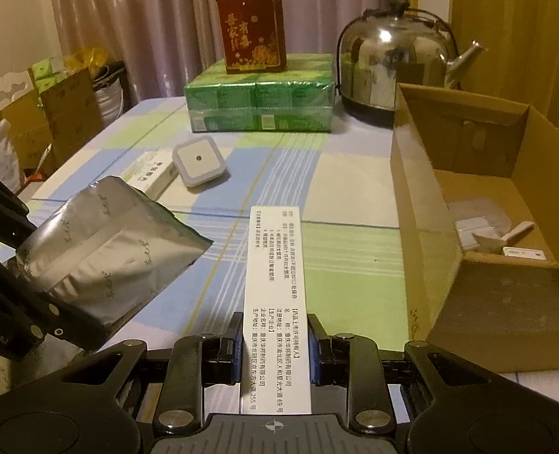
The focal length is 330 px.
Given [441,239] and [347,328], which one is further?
[347,328]

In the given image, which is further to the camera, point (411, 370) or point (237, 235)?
point (237, 235)

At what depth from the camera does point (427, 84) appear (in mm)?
519

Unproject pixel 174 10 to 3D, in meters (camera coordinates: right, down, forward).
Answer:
(-0.473, -1.004, 1.259)

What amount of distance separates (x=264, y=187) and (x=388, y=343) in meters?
0.261

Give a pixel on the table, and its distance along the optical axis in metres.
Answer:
[347, 263], 0.327 metres

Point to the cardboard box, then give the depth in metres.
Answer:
[500,303], 0.161 metres

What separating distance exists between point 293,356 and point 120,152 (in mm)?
574

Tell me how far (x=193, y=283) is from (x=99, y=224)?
172 mm

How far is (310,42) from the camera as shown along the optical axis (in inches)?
53.19

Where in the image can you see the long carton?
(276, 289)

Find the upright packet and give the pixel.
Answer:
[250,34]

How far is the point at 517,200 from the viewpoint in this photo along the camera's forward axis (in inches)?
15.32

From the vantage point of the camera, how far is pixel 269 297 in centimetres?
12.2

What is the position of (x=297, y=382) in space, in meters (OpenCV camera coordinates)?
(0.006, 0.049, 0.099)

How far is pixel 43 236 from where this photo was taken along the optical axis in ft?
0.463

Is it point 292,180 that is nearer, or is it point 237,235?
point 237,235

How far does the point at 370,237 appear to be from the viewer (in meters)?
0.355

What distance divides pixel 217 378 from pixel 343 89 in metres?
0.615

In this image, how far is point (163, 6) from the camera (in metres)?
1.260

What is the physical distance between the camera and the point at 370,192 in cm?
41.7
